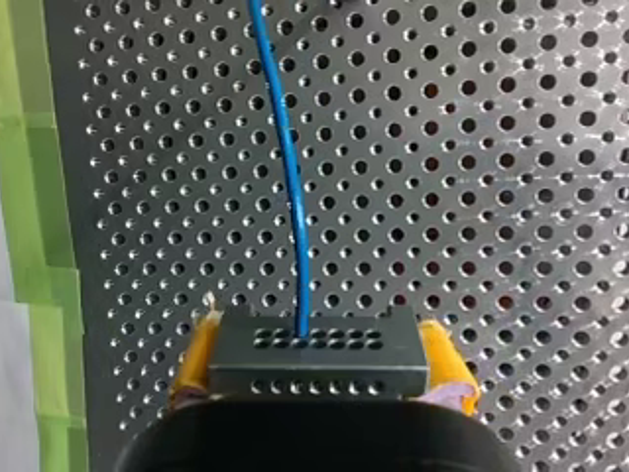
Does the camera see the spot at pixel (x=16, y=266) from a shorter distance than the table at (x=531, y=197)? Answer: nope
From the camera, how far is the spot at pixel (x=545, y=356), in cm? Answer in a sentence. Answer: The estimated depth of the spot at pixel (x=545, y=356) from the camera is 33.9cm.
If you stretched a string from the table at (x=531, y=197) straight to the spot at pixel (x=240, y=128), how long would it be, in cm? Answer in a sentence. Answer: Taking depth into account, the table at (x=531, y=197) and the spot at pixel (x=240, y=128) are 17.1cm apart.
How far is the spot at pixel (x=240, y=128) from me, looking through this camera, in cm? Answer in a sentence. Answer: Along the camera's viewing axis, the spot at pixel (x=240, y=128) is 35.6cm out.
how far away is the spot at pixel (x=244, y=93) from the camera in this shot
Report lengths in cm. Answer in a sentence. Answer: The camera sees the spot at pixel (x=244, y=93) at a depth of 35.2cm.
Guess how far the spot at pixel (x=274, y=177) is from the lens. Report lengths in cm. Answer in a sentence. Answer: Seen from the camera, the spot at pixel (x=274, y=177) lies at a depth of 35.6cm.
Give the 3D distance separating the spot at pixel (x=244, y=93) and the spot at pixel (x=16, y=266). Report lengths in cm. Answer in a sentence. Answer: The spot at pixel (x=244, y=93) and the spot at pixel (x=16, y=266) sit about 20.1cm from each other.
